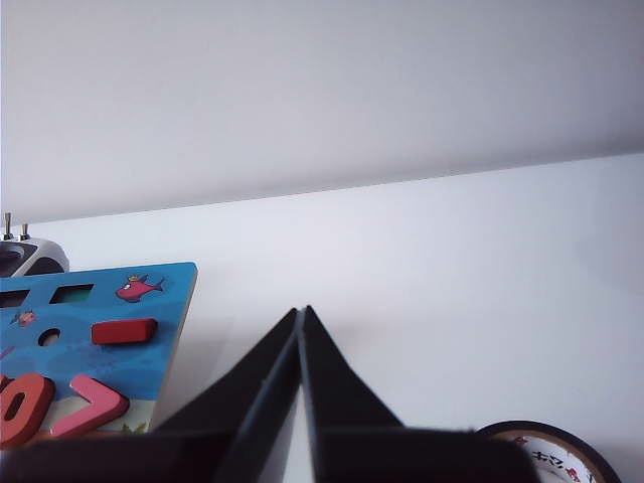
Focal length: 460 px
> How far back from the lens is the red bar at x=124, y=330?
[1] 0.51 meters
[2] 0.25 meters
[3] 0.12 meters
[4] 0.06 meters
2
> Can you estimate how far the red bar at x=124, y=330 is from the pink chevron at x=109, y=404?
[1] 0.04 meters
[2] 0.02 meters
1
